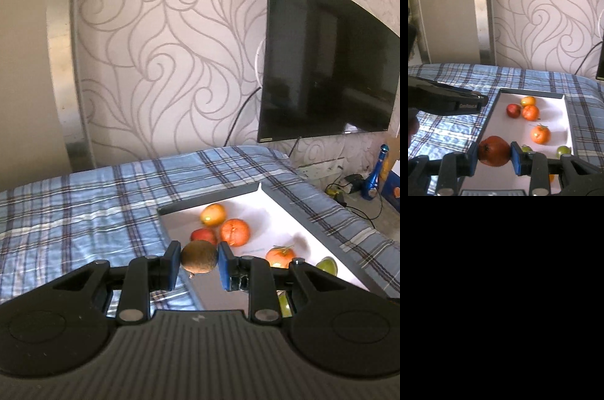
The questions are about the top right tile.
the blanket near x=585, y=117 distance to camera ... 15 in
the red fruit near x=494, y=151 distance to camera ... 5 in
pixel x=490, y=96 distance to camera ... 18 in
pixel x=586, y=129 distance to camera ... 14 in
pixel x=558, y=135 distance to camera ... 13 in
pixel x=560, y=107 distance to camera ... 16 in
